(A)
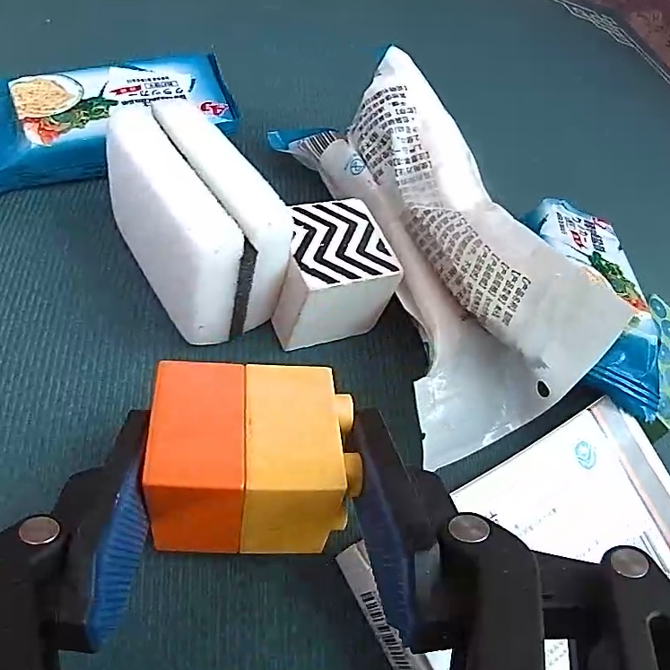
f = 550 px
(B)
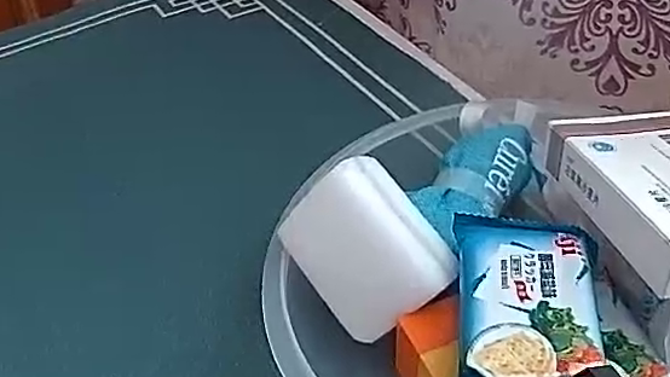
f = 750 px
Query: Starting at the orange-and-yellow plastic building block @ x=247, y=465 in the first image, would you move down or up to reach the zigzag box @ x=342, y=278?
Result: Up
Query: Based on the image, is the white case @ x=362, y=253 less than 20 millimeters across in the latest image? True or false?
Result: False
